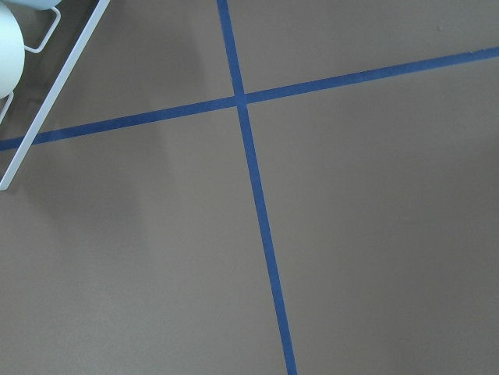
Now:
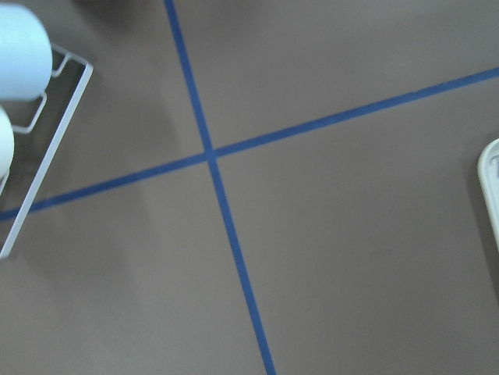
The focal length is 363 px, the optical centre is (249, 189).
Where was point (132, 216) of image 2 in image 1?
[149, 160]
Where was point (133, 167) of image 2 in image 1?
[154, 105]
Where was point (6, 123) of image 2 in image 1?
[18, 29]
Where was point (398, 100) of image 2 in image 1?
[452, 59]
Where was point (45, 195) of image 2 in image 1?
[52, 127]
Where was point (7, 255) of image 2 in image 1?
[6, 187]
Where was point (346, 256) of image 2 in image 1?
[376, 224]
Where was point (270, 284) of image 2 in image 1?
[292, 247]
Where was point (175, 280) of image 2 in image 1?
[190, 234]
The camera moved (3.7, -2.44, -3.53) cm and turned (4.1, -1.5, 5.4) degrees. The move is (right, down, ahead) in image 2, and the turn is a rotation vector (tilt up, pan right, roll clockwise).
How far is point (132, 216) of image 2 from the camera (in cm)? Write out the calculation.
In image 1: (149, 160)
Lens distortion: small
Corrected for the turn = (149, 160) rotated by (-4.1, 1.5, -5.4) degrees = (158, 195)
Disparity in x = 158 - 132 = 26 px
Pixels from centre = 158 - 249 = -91 px
Depth = (focal length * move right - pixels from centre * move ahead) / disparity = (363 * 3.7 - (-91) * (-3.53)) / 26 = (1343.1 - 321.23) / 26 = 1021.87 / 26 = 39.3 cm
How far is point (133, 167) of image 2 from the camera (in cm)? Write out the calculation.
In image 1: (154, 105)
Lens distortion: small
Corrected for the turn = (154, 105) rotated by (-4.1, 1.5, -5.4) degrees = (159, 141)
Disparity in x = 159 - 133 = 26 px
Pixels from centre = 159 - 249 = -90 px
Depth = (focal length * move right - pixels from centre * move ahead) / disparity = (363 * 3.7 - (-90) * (-3.53)) / 26 = (1343.1 - 317.7) / 26 = 1025.4 / 26 = 39.4 cm
